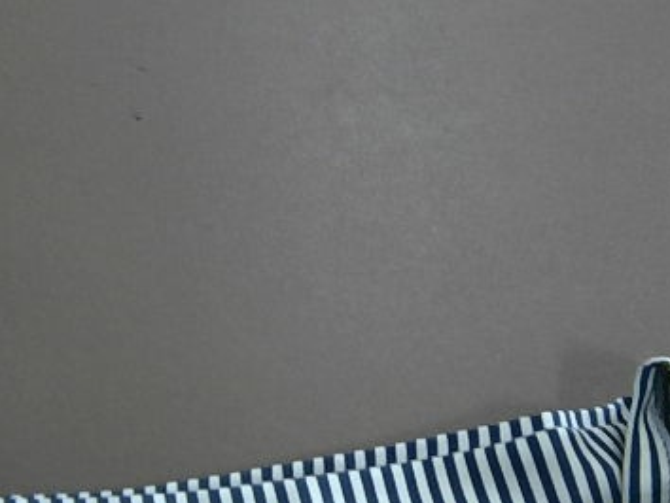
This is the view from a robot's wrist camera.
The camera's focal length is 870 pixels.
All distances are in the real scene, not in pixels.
**Question:** Give an estimate of the distance between the spot at column 8, row 388 and the spot at column 504, row 377. Reply in plain English.
**Answer:** 154 mm or so.

**Question:** I want to know how far the spot at column 430, row 422 is from the spot at column 150, row 458. Reply in plain English.
**Answer:** I get 86 mm.

**Question:** Would you say the spot at column 430, row 422 or the spot at column 260, row 148 is farther from the camera? Reply in plain English.
**Answer:** It would be the spot at column 260, row 148.

**Question:** If I drew a straight line from the spot at column 260, row 148 to the spot at column 585, row 19, how long would it be? Reply in plain English.
**Answer:** 136 mm or so.

**Question:** Could you estimate how far the spot at column 150, row 458 is from the camera? Reply in plain English.
**Answer:** Roughly 257 mm from the viewpoint.

**Question:** Give me the depth of the spot at column 504, row 377. Reply in plain English.
**Answer:** It's 275 mm away.

